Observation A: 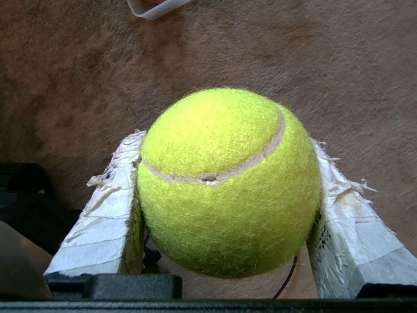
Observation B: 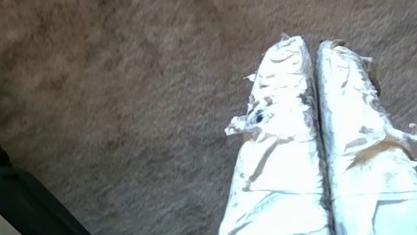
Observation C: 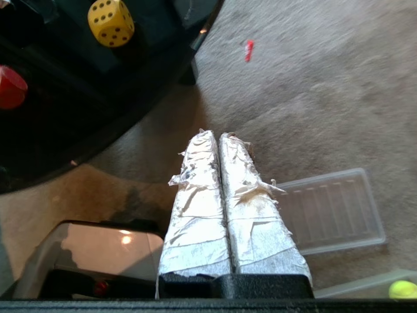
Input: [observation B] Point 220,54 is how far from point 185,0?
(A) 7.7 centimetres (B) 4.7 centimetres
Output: (A)
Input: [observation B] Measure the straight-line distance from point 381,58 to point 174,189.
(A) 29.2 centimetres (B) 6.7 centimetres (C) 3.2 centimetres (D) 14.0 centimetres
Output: (A)
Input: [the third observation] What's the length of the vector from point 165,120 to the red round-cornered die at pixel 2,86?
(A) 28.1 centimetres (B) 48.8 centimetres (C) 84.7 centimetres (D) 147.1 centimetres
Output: (B)
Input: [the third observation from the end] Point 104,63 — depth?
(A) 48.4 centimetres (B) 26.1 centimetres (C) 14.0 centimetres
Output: (A)
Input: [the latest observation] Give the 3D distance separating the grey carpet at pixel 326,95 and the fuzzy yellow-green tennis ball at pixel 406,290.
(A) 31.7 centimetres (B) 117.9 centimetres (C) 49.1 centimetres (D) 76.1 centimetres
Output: (C)
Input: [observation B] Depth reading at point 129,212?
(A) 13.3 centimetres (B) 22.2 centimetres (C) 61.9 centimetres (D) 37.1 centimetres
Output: (C)
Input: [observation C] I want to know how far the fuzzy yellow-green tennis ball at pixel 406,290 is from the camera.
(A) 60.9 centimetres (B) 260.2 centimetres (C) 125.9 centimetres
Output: (A)
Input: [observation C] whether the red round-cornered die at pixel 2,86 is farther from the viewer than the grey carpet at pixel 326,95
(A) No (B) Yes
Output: (A)
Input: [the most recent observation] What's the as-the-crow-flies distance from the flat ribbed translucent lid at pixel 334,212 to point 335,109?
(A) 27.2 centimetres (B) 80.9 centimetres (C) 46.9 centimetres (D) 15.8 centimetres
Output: (A)
